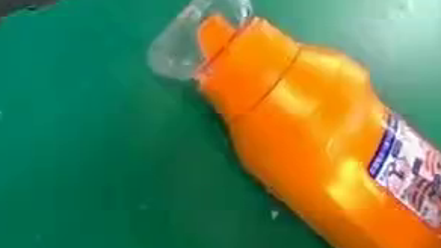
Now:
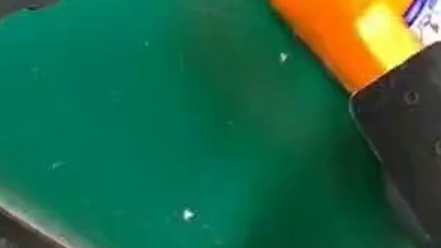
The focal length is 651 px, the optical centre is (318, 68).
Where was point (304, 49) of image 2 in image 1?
[284, 209]
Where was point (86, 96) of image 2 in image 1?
out of view
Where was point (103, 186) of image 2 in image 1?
out of view
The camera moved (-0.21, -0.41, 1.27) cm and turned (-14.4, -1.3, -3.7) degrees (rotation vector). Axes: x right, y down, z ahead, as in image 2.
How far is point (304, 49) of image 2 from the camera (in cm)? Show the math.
Same point in image 1: (284, 209)
Lens distortion: small
With the camera's turn undone = (284, 209) rotated by (14.4, 1.3, 3.7) degrees = (296, 41)
Disparity in x = 296 − 304 = -8 px, too small to triangulate
Estimated depth ≈ 34.1 cm
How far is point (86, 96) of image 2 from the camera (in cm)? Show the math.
Same point in image 1: out of view, so can't triangulate
Estimated depth ≈ 25.8 cm
